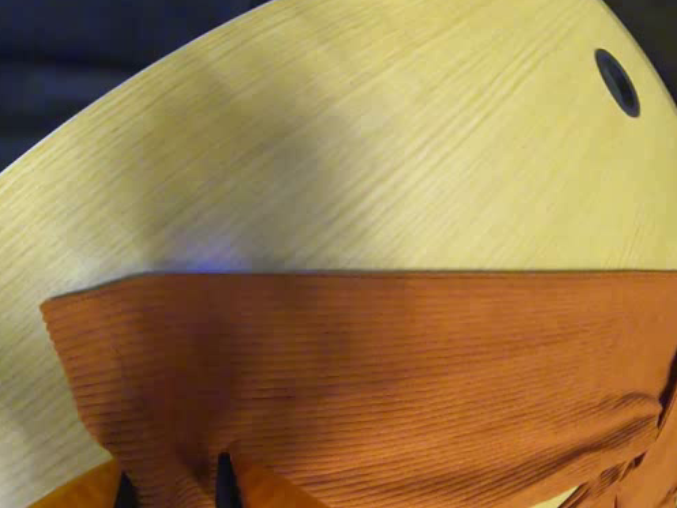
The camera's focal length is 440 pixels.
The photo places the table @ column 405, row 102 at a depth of 16.0 cm.
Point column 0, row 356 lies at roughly 9.7 cm from the camera.
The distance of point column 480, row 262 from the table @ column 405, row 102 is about 7.4 cm.
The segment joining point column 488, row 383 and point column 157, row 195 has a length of 14.9 cm.
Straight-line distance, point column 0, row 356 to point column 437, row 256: 15.4 cm.
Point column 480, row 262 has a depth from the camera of 17.1 cm.
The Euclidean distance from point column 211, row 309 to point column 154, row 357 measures 2.3 cm.
